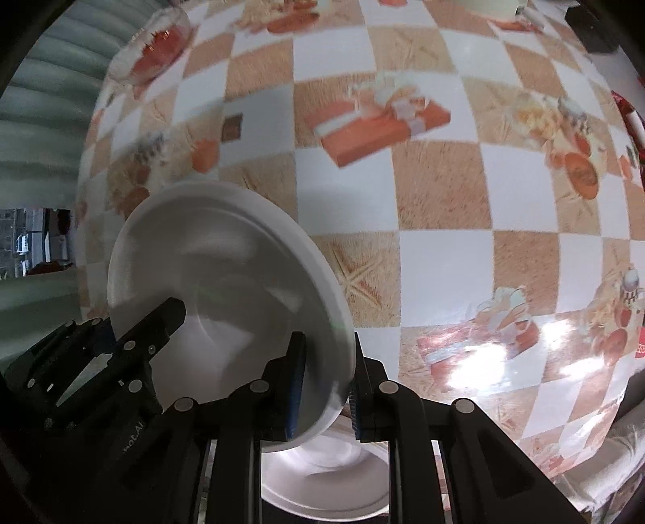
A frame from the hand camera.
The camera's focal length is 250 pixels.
From the camera's viewpoint, the closer of the surface at 401,324 and the surface at 155,267 is the surface at 155,267.
Relative to the camera, the surface at 442,92 sits at a depth of 13 centimeters.
From where the picture was taken, the surface at 326,141 is about 15 centimeters away.
Between the surface at 458,338 and the surface at 442,92, the distance is 18 centimeters.
